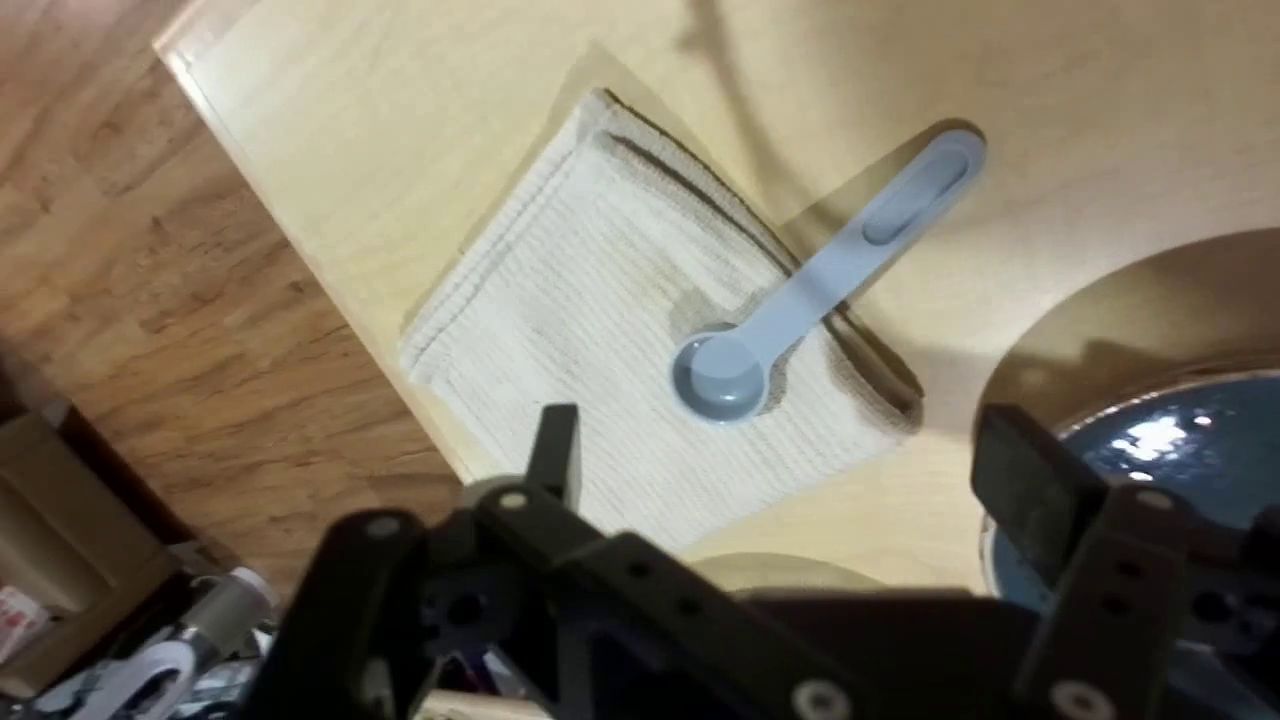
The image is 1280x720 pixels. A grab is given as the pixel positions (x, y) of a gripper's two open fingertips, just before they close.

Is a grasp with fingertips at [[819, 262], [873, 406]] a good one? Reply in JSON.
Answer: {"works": false, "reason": "misses"}

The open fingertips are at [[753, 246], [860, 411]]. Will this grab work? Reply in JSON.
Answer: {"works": false, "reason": "slips"}

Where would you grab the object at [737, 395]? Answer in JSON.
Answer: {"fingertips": [[672, 282], [794, 441]]}

